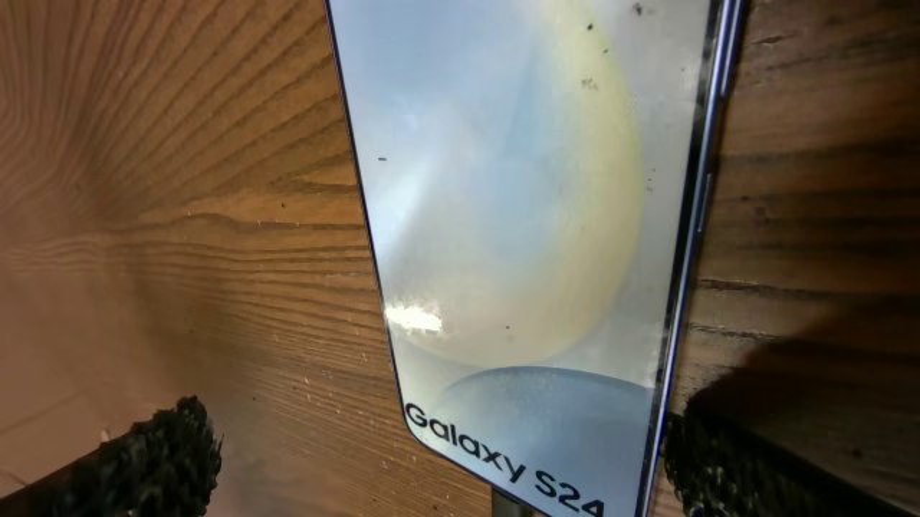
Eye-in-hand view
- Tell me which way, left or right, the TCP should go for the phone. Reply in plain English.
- Relative to the end effector, the phone falls on the right.
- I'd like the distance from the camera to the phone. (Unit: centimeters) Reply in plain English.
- Seen from the camera, the phone lies at a depth of 8 centimetres.
